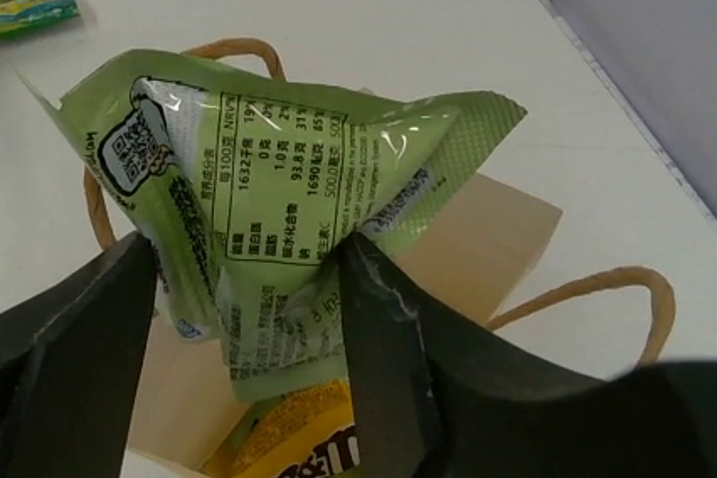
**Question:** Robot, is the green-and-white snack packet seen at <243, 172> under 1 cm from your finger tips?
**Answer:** no

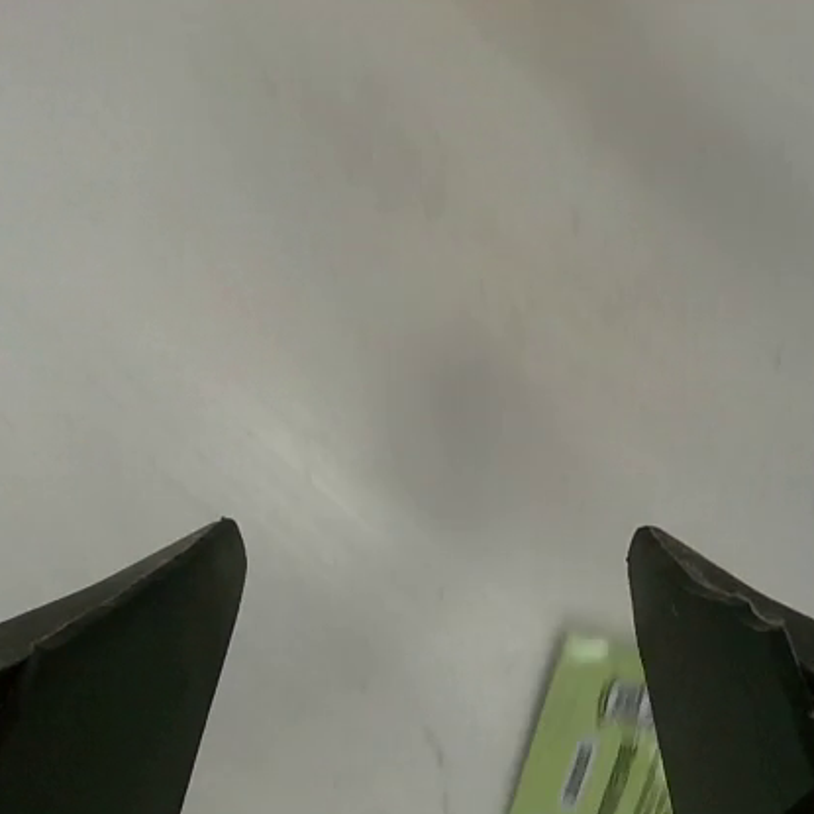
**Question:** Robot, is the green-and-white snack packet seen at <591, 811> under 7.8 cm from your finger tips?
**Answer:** no

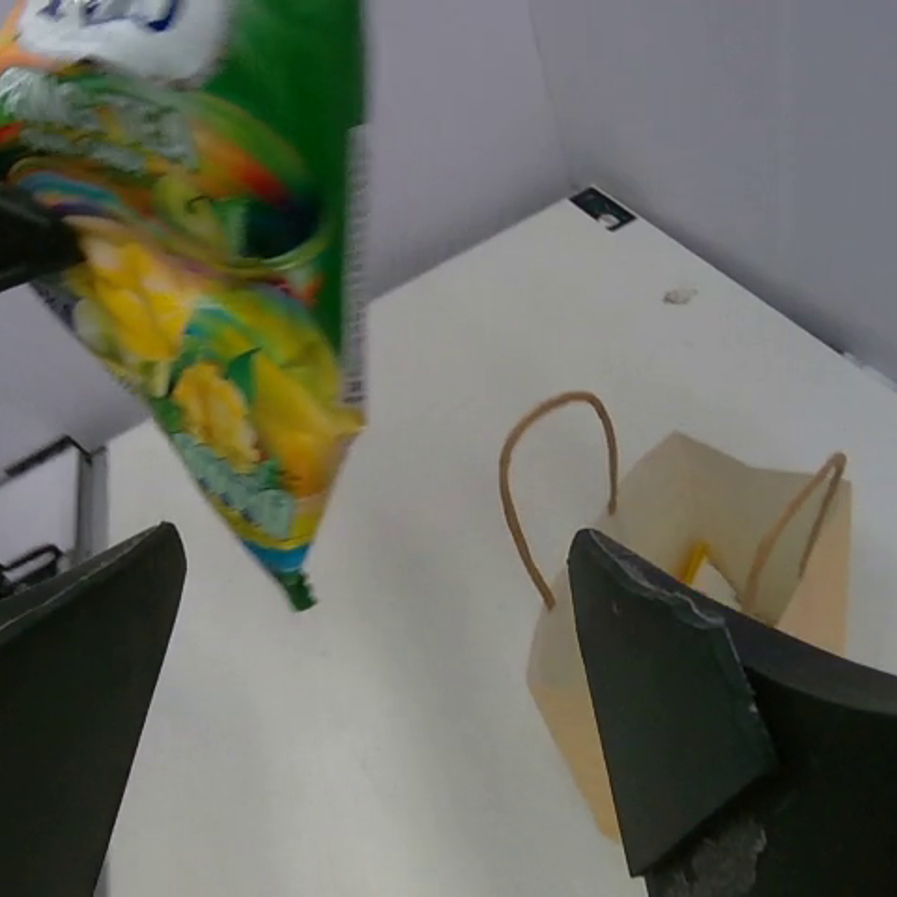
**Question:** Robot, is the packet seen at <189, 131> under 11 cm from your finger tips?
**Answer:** yes

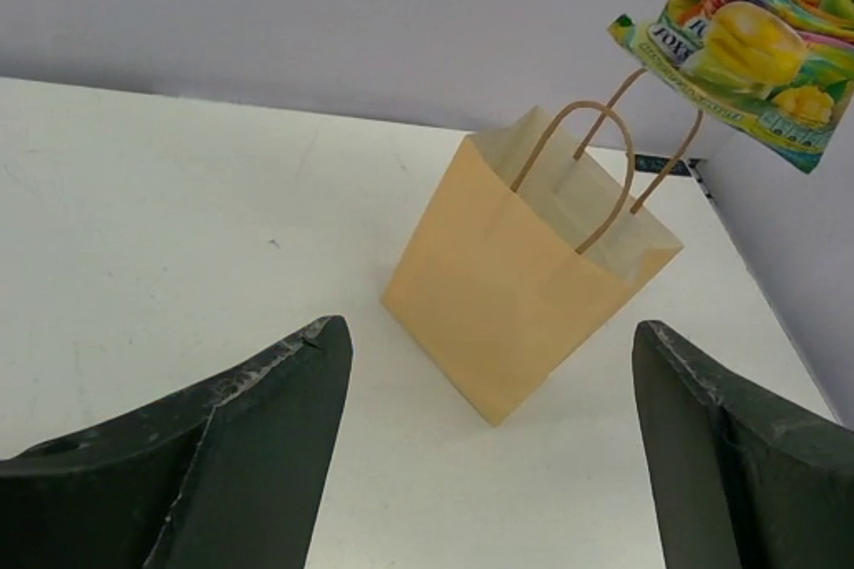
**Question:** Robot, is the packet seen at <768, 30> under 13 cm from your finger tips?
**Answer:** no

